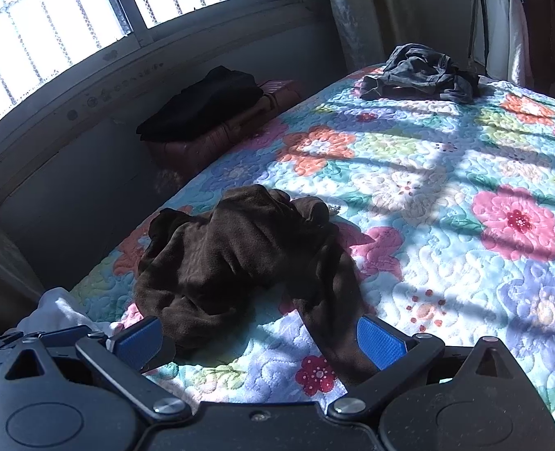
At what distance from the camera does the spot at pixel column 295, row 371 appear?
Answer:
31.0 centimeters
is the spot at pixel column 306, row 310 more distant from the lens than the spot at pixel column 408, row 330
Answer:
yes
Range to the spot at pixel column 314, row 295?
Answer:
36.2 centimeters
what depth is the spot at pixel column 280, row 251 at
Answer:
37.6 centimeters
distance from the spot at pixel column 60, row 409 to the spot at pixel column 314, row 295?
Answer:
33.5 centimeters
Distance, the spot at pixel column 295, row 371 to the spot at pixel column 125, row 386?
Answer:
28.7 centimeters
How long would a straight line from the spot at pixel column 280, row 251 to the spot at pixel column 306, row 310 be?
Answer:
7.9 centimeters
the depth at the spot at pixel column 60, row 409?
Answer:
4.2 centimeters
